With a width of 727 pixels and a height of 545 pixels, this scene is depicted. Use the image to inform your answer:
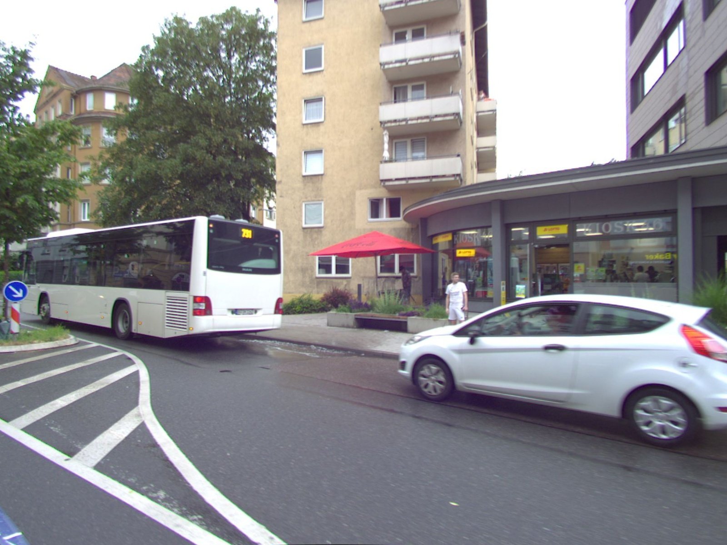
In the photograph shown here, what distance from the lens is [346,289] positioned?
2326 centimetres

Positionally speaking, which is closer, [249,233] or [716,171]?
[249,233]

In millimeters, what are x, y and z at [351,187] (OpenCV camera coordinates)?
(-619, -4225, 23295)

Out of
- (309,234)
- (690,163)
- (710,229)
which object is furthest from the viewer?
(309,234)

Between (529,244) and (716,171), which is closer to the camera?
(716,171)

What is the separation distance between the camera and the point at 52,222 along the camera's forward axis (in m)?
10.2

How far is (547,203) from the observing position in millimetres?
14867

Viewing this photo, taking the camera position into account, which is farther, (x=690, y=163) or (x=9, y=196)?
(x=690, y=163)

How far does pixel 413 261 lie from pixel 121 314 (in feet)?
57.7

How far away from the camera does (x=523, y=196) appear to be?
14.9 m

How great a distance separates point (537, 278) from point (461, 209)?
375cm

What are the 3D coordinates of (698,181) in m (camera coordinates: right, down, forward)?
(8.79, -2.33, 12.52)

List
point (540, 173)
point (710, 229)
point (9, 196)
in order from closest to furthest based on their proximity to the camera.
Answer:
point (9, 196)
point (710, 229)
point (540, 173)

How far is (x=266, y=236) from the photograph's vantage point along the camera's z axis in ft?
33.6

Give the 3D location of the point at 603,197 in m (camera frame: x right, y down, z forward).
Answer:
(7.05, -2.14, 13.87)

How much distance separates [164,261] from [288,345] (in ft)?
12.1

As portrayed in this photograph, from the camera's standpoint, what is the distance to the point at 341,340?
469 inches

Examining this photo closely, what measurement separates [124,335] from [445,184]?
49.2ft

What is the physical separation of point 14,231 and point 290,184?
1554 centimetres

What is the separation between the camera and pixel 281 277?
1063 cm

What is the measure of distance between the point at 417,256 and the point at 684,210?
1145cm

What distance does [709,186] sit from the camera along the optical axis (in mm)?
12373

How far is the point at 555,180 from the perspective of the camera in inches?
545
